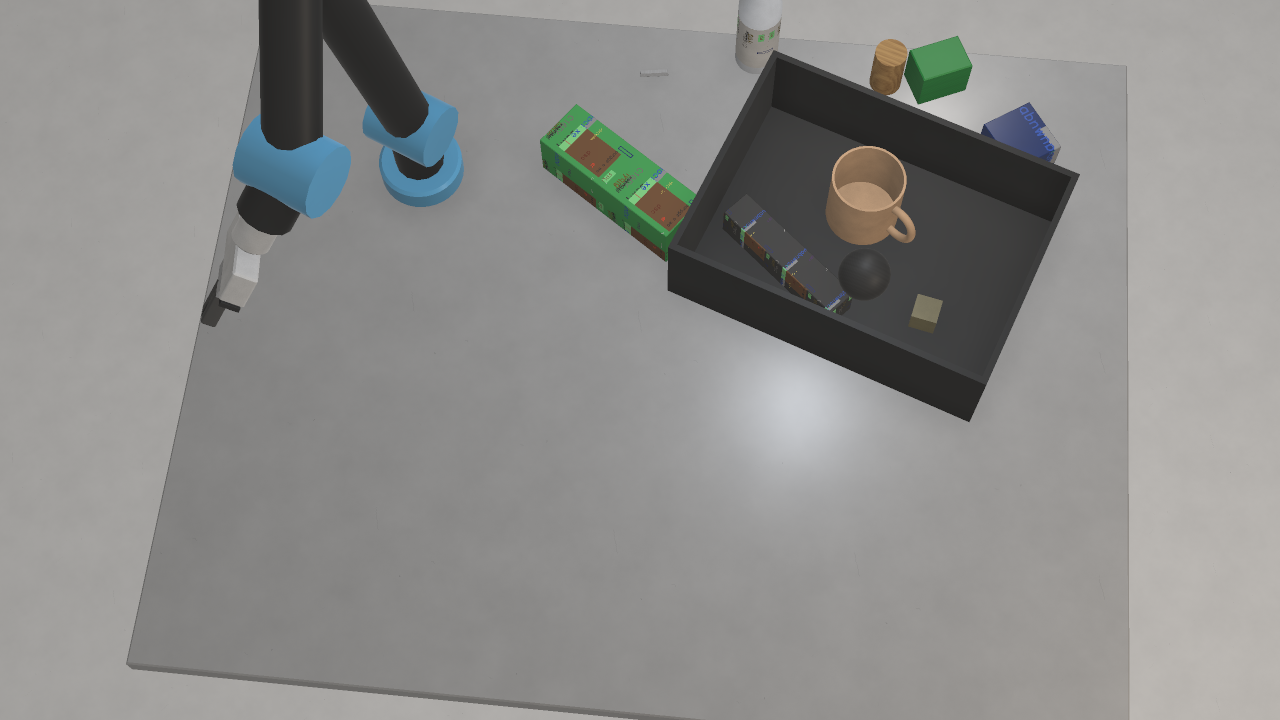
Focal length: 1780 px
(1) Estimate the distance from the camera to the box located at x=616, y=179. A rough figure will do.
Solution: 7 ft.
(2) Estimate how far the box located at x=616, y=179 lies from the mug located at x=868, y=197 in the physical scene. A rough figure will do.
Solution: 1 ft.
(3) Straight-line distance, the spot at pixel x=777, y=95 to the spot at pixel x=1139, y=212? A rough figure will do.
Solution: 3 ft.
(4) what is distance of the cylinder located at x=888, y=66 to the camera
A rough figure will do.
Solution: 7 ft.
(5) Does the gap between the lens and the mug located at x=868, y=197 exceed 20 ft? Answer yes or no.
Solution: No.
(6) Depth estimate for the spot at pixel x=957, y=295, please. A rough figure will do.
Solution: 7 ft.
